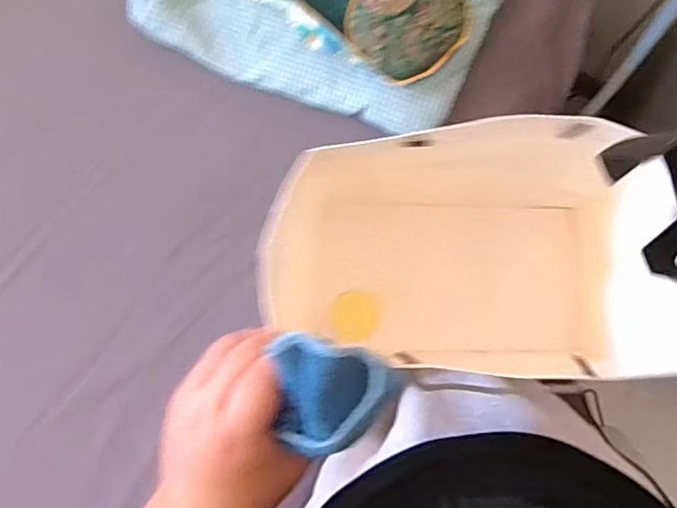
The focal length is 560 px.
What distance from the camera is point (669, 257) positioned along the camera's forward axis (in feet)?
0.900

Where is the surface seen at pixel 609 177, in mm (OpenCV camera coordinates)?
(136, -38, 268)

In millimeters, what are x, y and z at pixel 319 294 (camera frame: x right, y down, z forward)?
(-16, 36, 540)

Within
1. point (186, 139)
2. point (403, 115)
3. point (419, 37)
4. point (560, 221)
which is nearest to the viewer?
point (560, 221)

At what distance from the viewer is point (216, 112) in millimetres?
879

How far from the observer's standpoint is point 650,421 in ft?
4.013

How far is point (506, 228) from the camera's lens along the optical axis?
52.9 centimetres

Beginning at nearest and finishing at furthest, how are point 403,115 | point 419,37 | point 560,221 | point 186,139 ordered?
point 560,221
point 419,37
point 403,115
point 186,139

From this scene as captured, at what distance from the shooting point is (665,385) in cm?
122.4

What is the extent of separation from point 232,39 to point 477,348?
0.551 metres

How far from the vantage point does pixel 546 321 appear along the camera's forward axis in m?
0.520

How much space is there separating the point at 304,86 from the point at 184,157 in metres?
0.213

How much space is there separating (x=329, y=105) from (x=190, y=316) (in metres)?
0.353

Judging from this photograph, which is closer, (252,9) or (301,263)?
(301,263)

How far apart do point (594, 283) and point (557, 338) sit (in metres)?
0.061

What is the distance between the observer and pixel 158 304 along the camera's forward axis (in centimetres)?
81.7

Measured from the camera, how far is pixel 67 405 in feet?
2.656

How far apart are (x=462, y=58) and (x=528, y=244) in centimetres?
30.3

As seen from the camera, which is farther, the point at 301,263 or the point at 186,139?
the point at 186,139

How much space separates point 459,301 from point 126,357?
0.489m

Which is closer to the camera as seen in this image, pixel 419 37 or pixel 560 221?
pixel 560 221

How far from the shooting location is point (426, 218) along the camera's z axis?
538 millimetres

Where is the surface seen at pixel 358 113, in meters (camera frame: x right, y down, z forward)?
(0.028, -0.187, 0.741)
